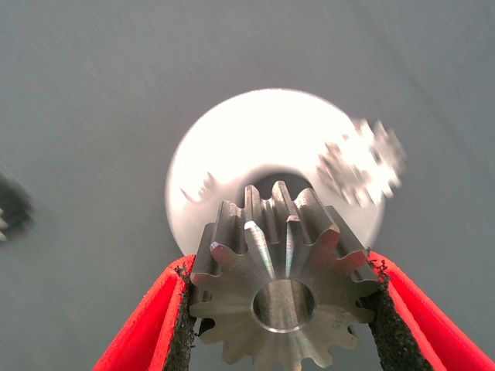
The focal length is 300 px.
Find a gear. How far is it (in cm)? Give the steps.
Location: (281, 277)
Endpoints: (192, 274), (376, 278)
Apparent span = sqrt((376 - 192)^2 + (278 - 274)^2) = 184 px
True span ≈ 4.6 cm
Depth = focal length * true span / apparent span = 300 * 4.6 / 184 = 7.5 cm
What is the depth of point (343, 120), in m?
0.179
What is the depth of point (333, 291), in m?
0.075
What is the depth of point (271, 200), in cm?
9.0
